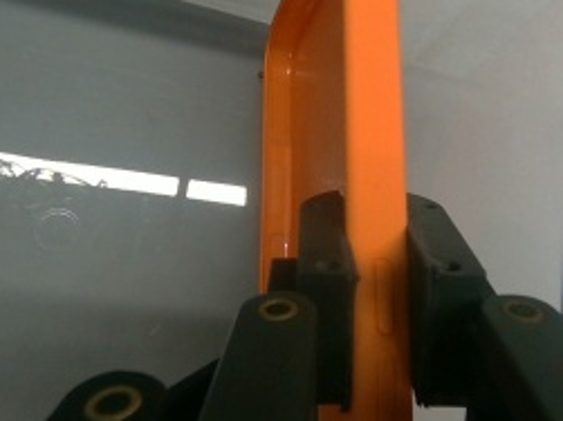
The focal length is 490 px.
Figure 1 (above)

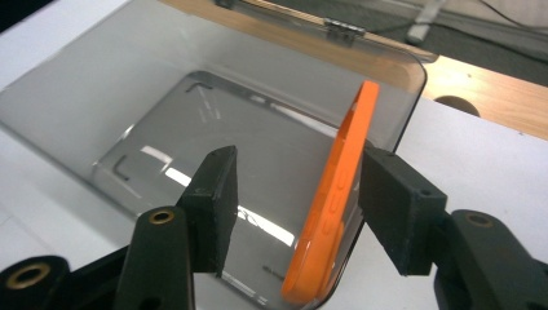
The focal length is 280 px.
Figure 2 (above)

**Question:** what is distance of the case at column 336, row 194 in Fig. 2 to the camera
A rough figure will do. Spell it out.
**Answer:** Fifteen centimetres.

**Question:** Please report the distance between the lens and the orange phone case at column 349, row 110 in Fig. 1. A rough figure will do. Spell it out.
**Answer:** Nine centimetres.

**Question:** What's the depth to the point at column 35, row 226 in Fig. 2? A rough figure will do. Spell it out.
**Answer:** Twenty-three centimetres.

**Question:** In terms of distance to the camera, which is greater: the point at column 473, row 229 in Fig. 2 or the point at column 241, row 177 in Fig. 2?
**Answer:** The point at column 241, row 177 in Fig. 2.

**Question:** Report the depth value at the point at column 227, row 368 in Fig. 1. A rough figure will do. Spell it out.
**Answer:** Six centimetres.

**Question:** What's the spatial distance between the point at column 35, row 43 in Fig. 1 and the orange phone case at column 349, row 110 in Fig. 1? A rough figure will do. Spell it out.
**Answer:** Eleven centimetres.

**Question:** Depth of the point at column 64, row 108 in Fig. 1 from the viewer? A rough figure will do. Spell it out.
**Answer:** Fifteen centimetres.

